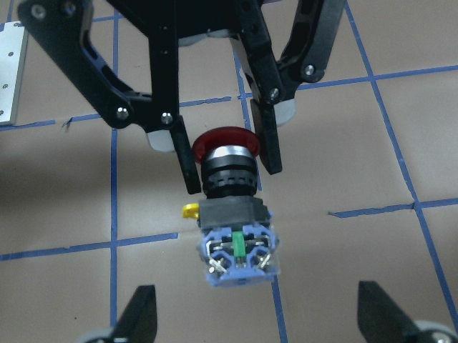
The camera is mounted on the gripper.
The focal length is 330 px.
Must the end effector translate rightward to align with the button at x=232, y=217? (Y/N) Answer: N
